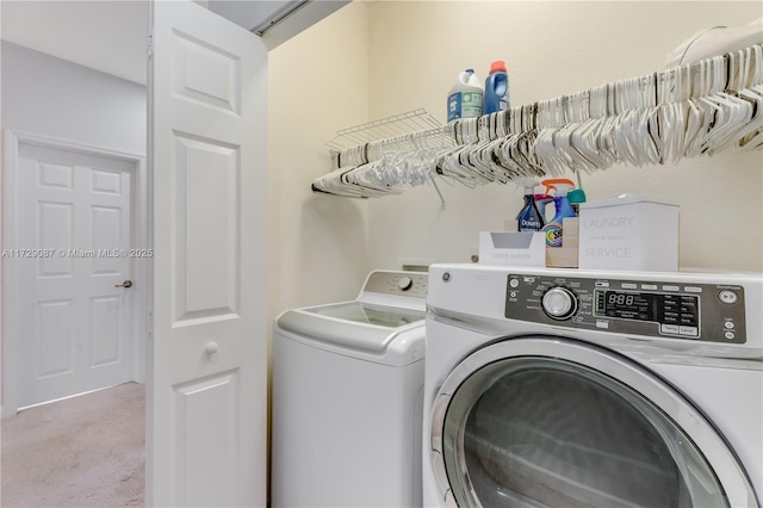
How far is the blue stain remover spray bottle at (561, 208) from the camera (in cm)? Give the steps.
Edge pixels: (559, 178), (559, 247)
True size ≈ 21.3 cm
Size in the image = 247 - 178 = 69 px
Focal length ≈ 340 px
Depth = focal length × true size / size in the image = 340 × 21.3 / 69 = 105.0 cm
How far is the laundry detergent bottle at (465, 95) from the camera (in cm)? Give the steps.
Edge pixels: (466, 69), (466, 118)
True size ≈ 18.7 cm
Size in the image = 118 - 69 = 49 px
Depth = focal length × true size / size in the image = 340 × 18.7 / 49 = 129.8 cm
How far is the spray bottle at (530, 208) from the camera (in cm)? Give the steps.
Edge pixels: (525, 178), (531, 231)
True size ≈ 17.6 cm
Size in the image = √((531 - 525)² + (231 - 178)²) = 53 px
Depth = focal length × true size / size in the image = 340 × 17.6 / 53 = 112.9 cm
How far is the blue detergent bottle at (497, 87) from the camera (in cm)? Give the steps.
Edge pixels: (496, 60), (496, 112)
True size ≈ 19.3 cm
Size in the image = 112 - 60 = 52 px
Depth = focal length × true size / size in the image = 340 × 19.3 / 52 = 126.2 cm
